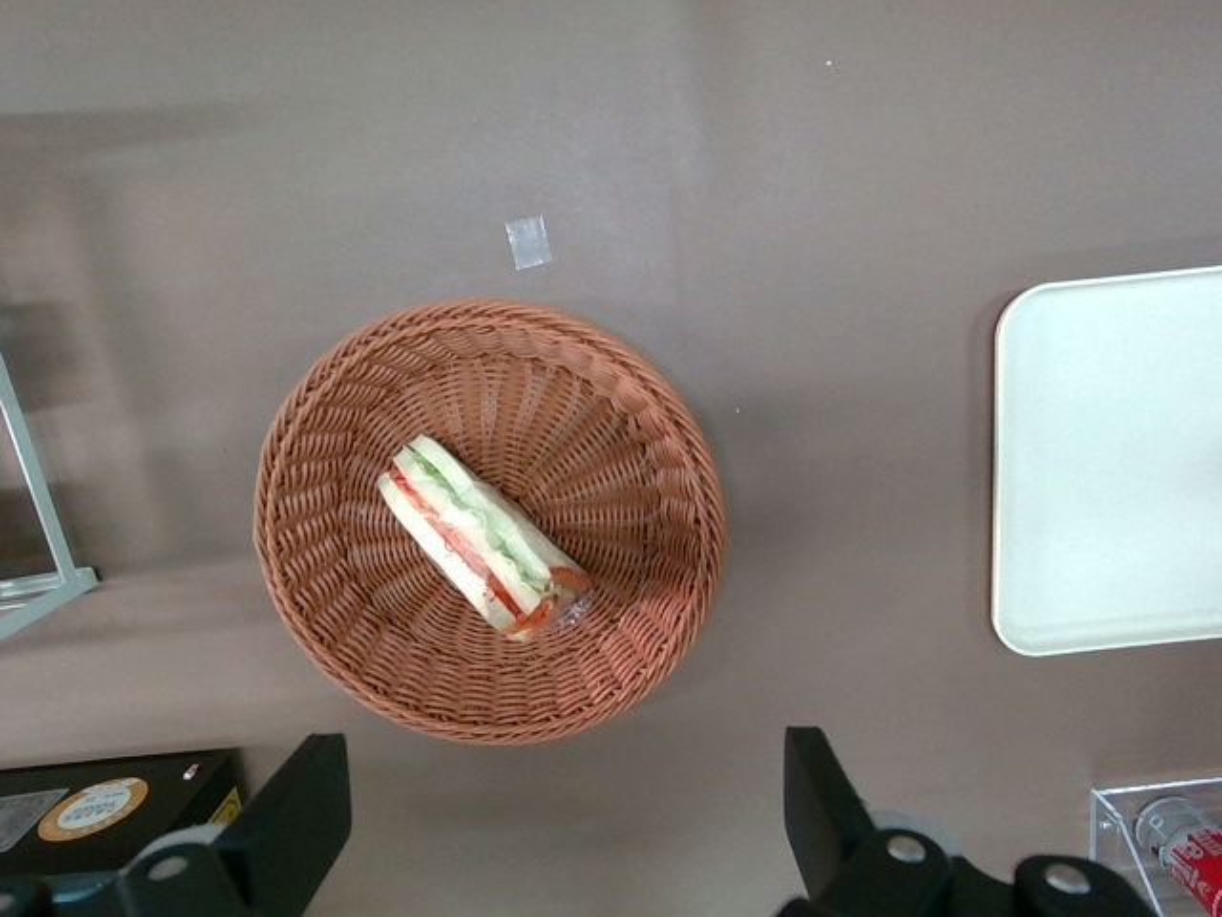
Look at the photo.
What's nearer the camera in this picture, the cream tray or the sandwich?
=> Of the cream tray and the sandwich, the camera is closer to the sandwich.
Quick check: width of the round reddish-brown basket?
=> The real-world width of the round reddish-brown basket is close to 30 centimetres.
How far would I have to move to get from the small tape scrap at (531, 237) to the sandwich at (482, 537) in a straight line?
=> Measured point to point, the small tape scrap and the sandwich are 20 centimetres apart.
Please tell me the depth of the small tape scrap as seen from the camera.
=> In camera coordinates, the small tape scrap has a depth of 48 centimetres.
